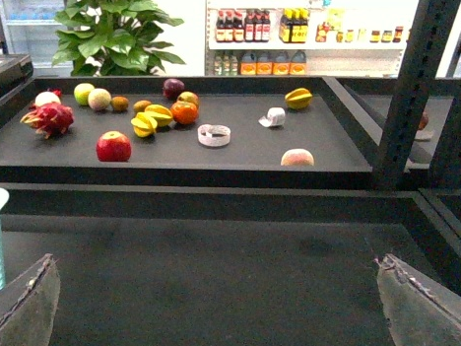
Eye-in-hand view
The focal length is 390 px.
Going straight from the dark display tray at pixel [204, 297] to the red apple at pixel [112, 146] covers 0.51 metres.
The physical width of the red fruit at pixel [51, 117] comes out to 0.11 metres.
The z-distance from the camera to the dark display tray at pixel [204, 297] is 0.66 metres.
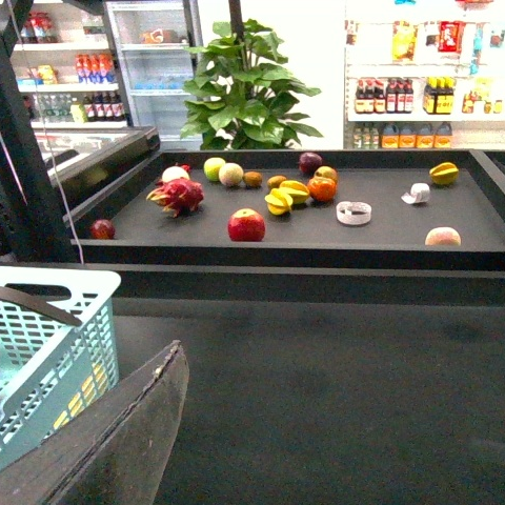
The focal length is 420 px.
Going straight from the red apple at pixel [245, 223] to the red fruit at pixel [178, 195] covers 0.31 metres.
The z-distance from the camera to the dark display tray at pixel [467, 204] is 1.21 metres.
